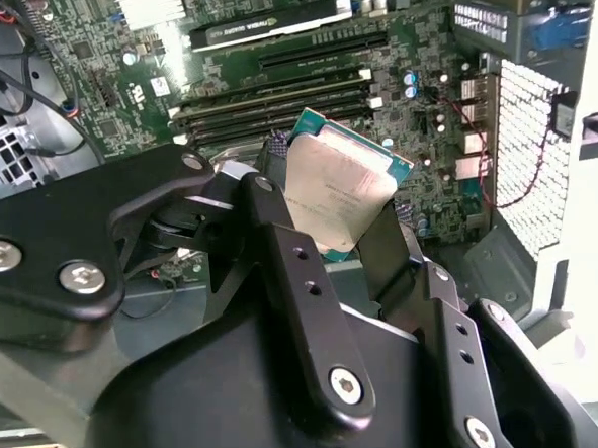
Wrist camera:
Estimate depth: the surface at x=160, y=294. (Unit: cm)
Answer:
39.6 centimeters
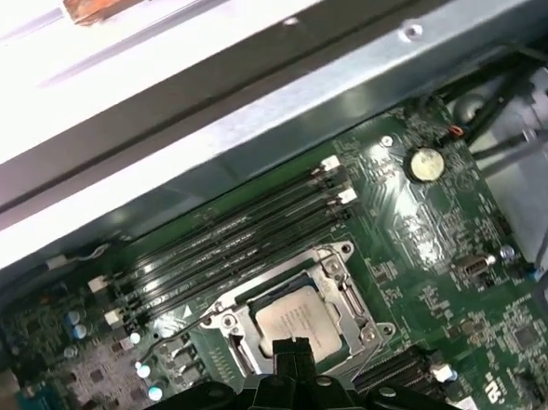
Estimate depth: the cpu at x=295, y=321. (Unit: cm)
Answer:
21.3 centimeters
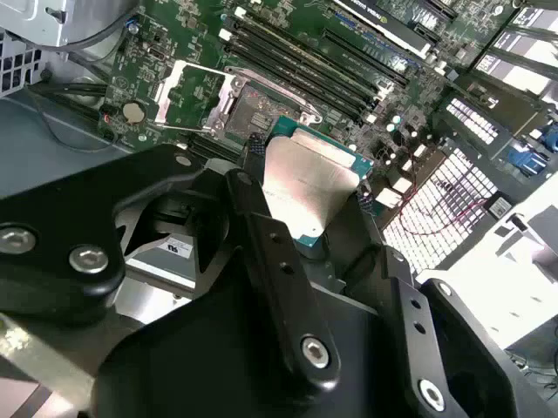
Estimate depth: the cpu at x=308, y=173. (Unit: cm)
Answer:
15.0 centimeters
